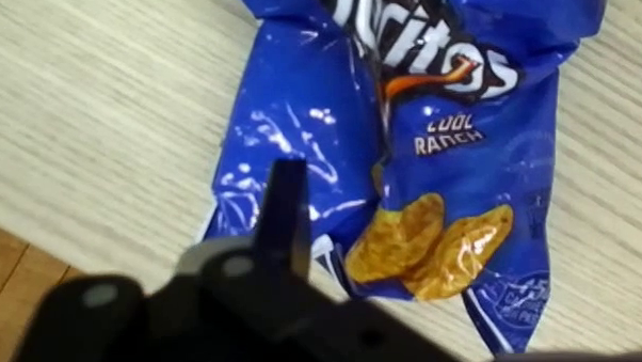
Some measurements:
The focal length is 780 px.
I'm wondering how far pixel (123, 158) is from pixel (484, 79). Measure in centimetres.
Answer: 11.8 cm
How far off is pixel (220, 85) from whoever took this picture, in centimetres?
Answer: 24.3 cm
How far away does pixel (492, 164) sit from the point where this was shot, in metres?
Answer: 0.205 m
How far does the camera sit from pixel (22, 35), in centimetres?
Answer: 24.2 cm
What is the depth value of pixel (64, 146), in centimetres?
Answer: 25.1 cm
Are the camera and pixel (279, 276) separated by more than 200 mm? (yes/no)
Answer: No
